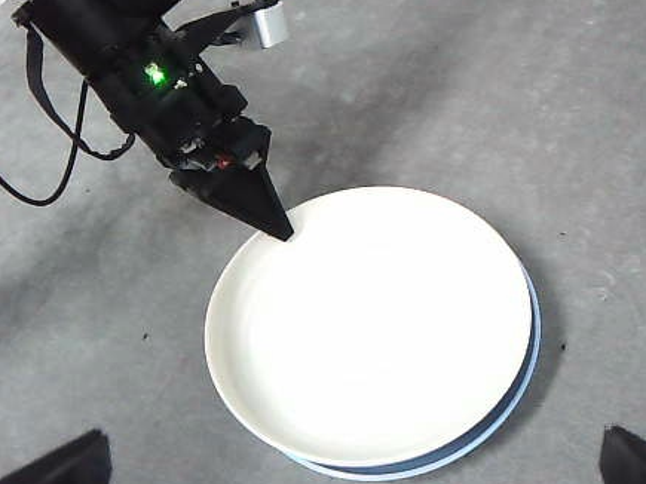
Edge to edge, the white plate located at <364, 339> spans 206 millimetres.
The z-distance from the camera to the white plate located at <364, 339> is 442 millimetres.
